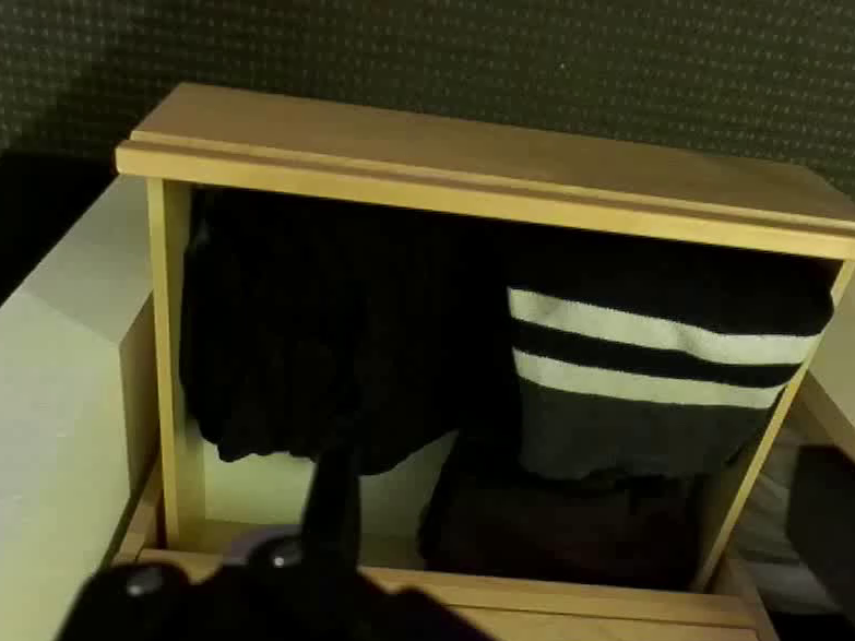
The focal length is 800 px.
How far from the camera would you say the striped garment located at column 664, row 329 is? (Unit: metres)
About 0.660m.
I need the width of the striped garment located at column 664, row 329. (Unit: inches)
9.9in or so.
